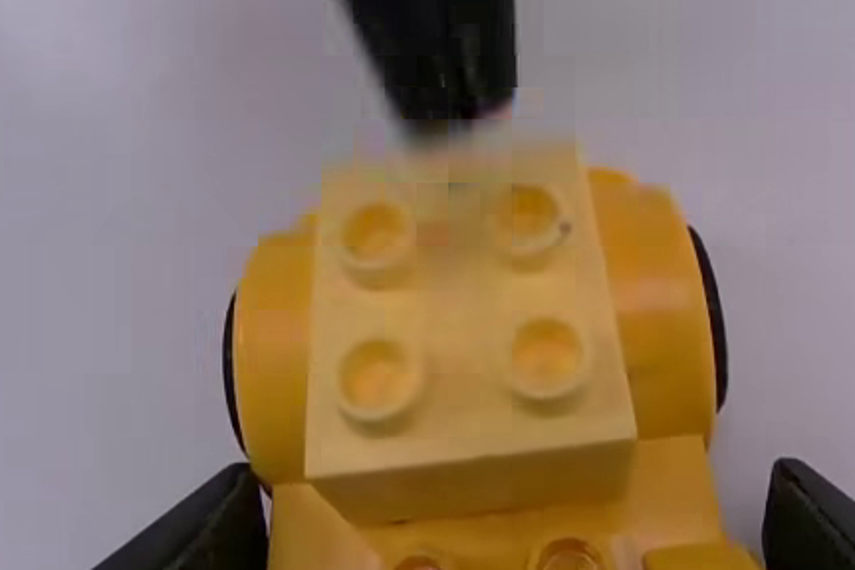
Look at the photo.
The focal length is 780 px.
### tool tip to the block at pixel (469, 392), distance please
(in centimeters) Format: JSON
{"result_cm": 2.6}

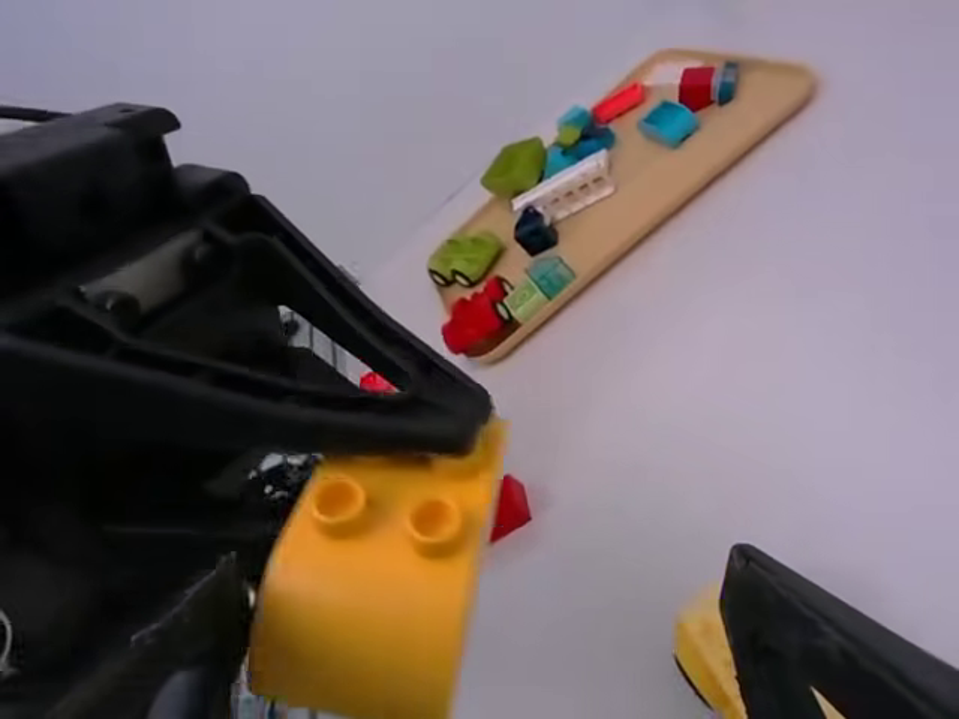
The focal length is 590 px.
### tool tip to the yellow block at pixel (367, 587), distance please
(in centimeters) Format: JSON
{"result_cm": 1.9}

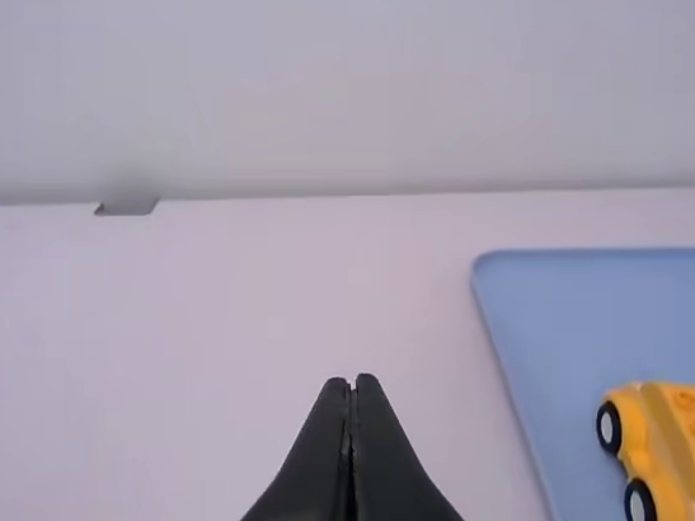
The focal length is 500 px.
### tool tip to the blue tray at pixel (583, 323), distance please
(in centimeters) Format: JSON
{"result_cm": 34.9}

